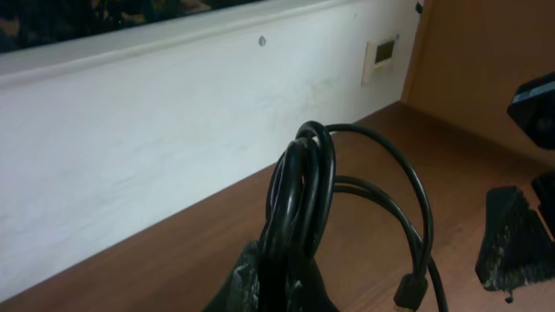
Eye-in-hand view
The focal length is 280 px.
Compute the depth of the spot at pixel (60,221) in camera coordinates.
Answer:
500mm
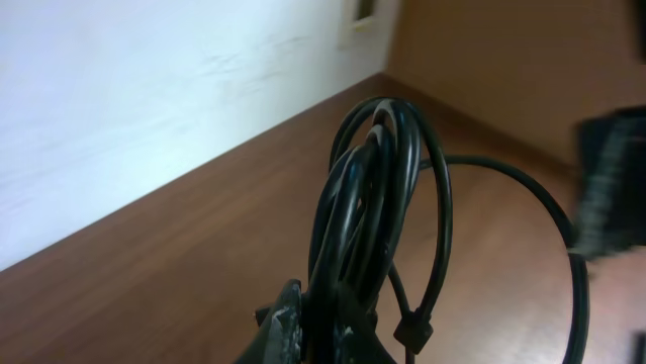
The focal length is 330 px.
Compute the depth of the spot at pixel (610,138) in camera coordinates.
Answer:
142mm
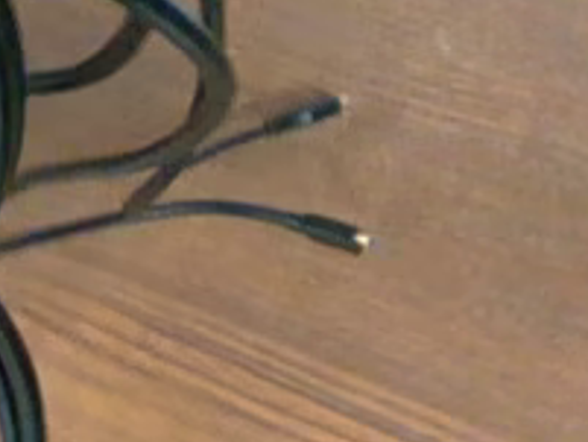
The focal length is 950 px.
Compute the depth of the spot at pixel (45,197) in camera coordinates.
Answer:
476mm
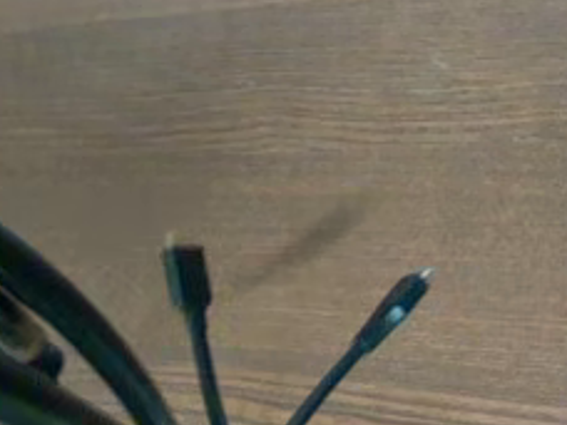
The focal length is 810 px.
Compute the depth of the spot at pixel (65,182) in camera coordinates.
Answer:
511mm
